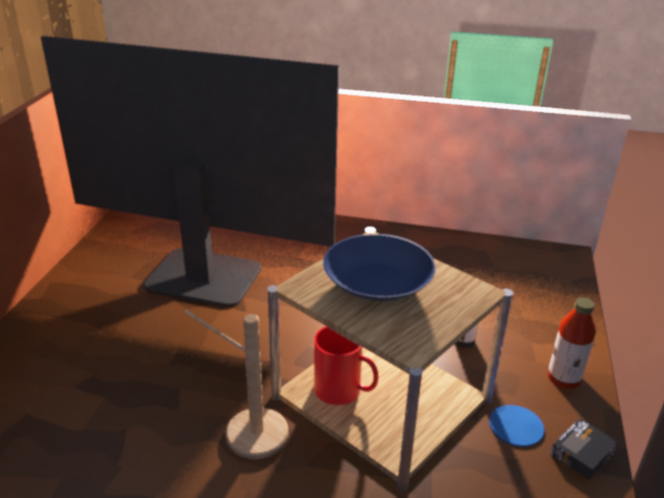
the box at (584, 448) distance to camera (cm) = 109.0
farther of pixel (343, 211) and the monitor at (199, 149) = pixel (343, 211)
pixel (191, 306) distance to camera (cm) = 141.1
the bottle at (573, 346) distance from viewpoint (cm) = 118.6
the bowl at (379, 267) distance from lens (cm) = 112.4
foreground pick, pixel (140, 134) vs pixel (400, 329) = pixel (400, 329)
